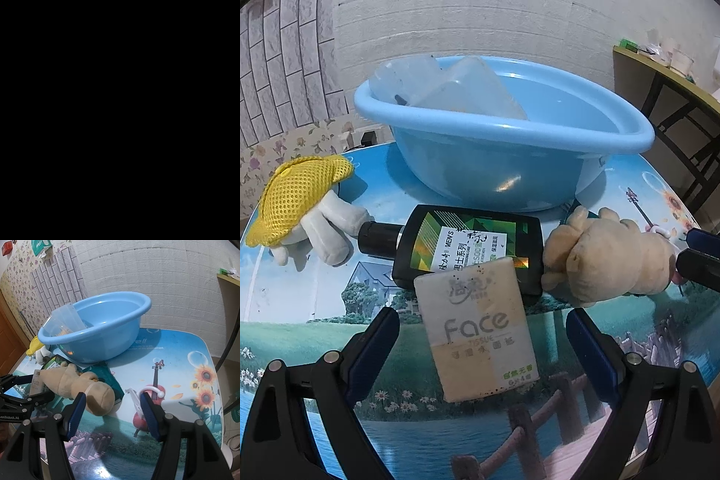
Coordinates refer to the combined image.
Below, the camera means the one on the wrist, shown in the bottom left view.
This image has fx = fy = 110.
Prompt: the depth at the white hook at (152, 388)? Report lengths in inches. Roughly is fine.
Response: roughly 7 inches

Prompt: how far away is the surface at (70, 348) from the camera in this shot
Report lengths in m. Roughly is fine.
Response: roughly 0.18 meters

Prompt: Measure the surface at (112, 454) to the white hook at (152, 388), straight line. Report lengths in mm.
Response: roughly 112 millimeters

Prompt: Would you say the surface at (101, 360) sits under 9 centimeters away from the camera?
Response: no

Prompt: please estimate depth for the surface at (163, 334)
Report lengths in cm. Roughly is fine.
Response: roughly 27 centimeters

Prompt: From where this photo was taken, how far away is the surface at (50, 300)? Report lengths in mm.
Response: roughly 845 millimeters

